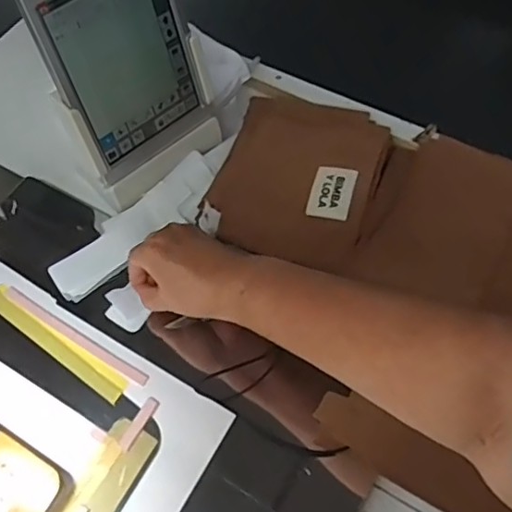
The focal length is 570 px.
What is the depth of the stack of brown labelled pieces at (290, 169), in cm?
61.8
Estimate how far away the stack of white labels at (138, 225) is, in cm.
59.9
